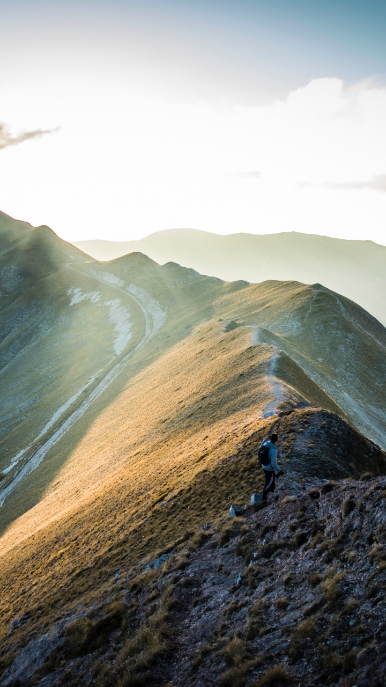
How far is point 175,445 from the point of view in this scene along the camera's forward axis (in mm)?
31172

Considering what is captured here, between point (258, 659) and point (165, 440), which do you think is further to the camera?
point (165, 440)

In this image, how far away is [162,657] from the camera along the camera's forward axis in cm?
1102

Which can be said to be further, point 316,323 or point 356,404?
point 316,323

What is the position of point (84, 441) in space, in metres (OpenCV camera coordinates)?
(-13.50, 12.29, 49.50)

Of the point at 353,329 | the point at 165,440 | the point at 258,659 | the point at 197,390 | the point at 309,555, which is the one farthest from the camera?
the point at 353,329

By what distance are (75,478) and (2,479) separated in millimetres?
16152

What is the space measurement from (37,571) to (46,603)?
5.45 meters

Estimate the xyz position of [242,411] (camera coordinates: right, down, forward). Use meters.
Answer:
(3.63, 5.02, 29.30)

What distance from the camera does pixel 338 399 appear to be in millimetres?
49469

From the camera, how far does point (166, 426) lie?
36969 millimetres

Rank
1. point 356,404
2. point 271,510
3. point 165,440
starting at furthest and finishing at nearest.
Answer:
point 356,404 > point 165,440 > point 271,510

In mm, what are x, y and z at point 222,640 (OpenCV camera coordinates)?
(794, 7919, 10570)

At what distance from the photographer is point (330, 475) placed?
59.5 feet

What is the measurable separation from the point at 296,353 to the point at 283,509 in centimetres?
4362

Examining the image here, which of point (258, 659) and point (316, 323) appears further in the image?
point (316, 323)

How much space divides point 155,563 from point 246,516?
4069 mm

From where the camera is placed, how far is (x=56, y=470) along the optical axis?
4506cm

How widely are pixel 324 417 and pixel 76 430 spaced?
135 ft

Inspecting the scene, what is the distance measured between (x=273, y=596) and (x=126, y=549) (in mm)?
9657

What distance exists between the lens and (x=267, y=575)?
1231 centimetres

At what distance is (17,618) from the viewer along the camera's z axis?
60.9 ft

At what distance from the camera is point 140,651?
1160 cm
